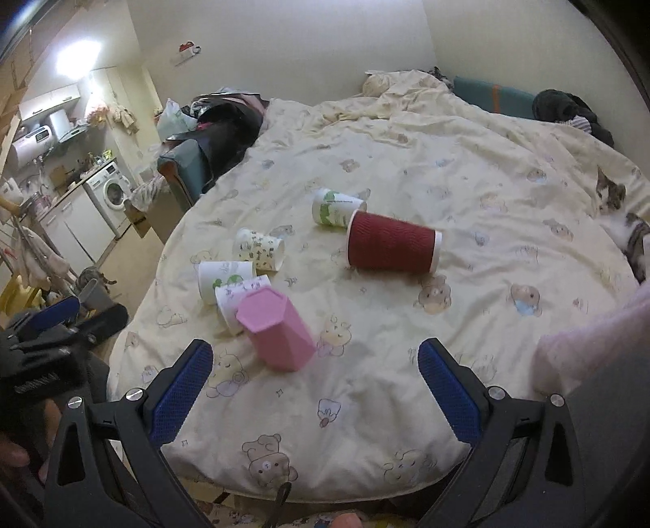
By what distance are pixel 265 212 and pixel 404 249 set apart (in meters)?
0.35

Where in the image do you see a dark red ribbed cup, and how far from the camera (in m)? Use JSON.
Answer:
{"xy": [392, 247], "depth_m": 0.325}

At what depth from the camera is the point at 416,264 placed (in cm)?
32.3

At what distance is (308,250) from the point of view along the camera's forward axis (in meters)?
0.43

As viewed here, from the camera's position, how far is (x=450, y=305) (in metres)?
0.28

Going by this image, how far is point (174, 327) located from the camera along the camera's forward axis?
346 millimetres

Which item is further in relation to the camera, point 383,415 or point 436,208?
point 436,208

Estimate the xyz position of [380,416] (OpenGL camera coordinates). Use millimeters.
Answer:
(64, -144, -211)

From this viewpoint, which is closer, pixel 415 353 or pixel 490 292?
pixel 415 353

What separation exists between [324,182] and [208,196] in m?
0.32

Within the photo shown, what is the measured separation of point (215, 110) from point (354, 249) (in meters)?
1.26

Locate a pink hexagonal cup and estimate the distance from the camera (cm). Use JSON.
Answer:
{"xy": [276, 331], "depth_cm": 22.1}

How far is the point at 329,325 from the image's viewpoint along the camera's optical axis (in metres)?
0.30

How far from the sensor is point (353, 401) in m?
0.23

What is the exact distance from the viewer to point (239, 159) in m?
0.95

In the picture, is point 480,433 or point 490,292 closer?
point 480,433

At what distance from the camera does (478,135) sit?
1.879ft

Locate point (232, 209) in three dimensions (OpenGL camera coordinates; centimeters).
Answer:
(-19.8, 14.6, -56.5)

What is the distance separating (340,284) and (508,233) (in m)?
0.31

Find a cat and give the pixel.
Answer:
(617, 215)
